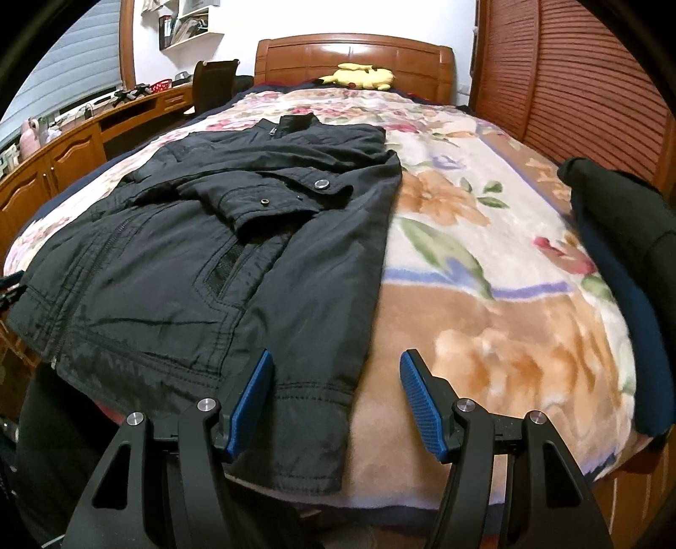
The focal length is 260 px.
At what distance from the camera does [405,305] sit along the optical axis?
15.9 centimetres

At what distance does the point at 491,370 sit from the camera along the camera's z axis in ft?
0.398

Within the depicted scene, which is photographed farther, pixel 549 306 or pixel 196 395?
pixel 549 306

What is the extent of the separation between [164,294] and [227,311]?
5.4 cm

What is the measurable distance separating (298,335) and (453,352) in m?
0.087

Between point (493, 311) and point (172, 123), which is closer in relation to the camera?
point (493, 311)

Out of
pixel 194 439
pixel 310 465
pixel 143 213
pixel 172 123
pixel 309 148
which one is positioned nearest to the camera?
pixel 194 439

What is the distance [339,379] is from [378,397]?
2.3cm

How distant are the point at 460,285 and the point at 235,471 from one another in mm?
180

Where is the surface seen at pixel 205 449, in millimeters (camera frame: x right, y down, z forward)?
(-35, 45, 52)

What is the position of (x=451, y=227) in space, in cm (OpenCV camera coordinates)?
(11.1, -4.9, 23.0)

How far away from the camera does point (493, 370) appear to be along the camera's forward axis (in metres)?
0.122

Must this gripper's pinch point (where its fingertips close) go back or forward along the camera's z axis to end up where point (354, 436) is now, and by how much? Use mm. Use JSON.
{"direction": "back", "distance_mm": 26}

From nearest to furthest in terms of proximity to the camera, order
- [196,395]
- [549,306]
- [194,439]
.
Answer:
[194,439]
[196,395]
[549,306]

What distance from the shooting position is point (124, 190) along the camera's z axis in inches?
10.49

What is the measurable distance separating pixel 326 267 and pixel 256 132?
44.5 centimetres

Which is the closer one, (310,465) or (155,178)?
(310,465)

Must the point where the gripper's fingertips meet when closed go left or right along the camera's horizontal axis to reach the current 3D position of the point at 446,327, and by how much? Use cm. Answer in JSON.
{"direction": "right", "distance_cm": 6.6}

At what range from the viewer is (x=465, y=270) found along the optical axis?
18.6 centimetres

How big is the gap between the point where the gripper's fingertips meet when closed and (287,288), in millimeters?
50

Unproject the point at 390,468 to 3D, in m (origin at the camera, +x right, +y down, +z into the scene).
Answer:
(0.024, 0.084, 0.092)

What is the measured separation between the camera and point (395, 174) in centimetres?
29.6

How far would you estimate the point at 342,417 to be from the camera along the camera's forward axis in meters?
0.103

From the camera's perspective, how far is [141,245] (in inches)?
7.21

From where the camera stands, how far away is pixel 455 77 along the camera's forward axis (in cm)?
129.5

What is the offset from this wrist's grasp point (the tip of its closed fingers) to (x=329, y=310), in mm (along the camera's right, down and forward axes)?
(-5, -20, 11)
